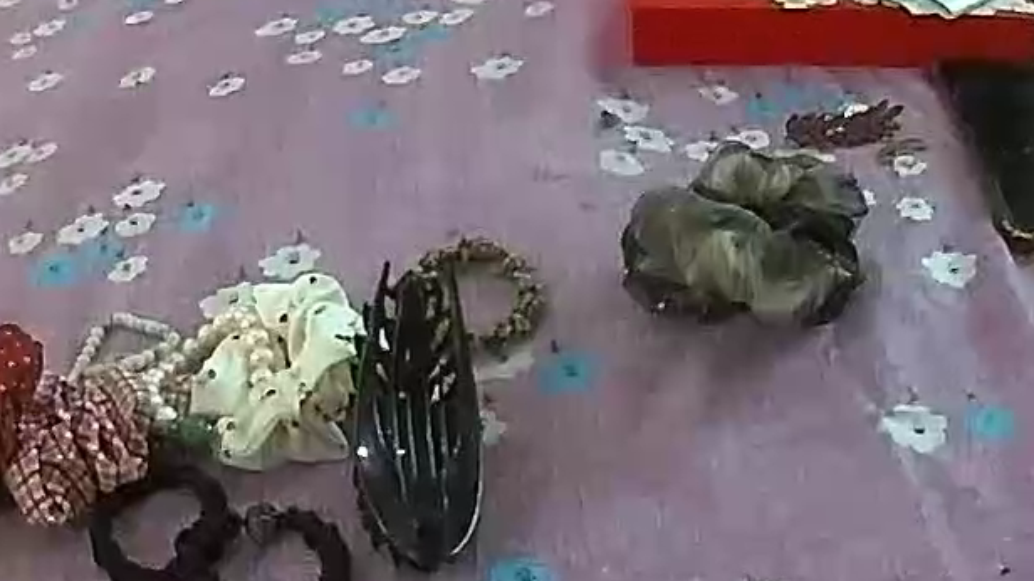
<question>To drag the grey gauzy scrunchie @ column 759, row 240 away from the centre of the photo, which way should it be pulled, right or left?</question>
<answer>Right.</answer>
<question>Dragging the grey gauzy scrunchie @ column 759, row 240 to the right in the image: away from the centre or toward the centre?</question>
<answer>Away from the centre.</answer>
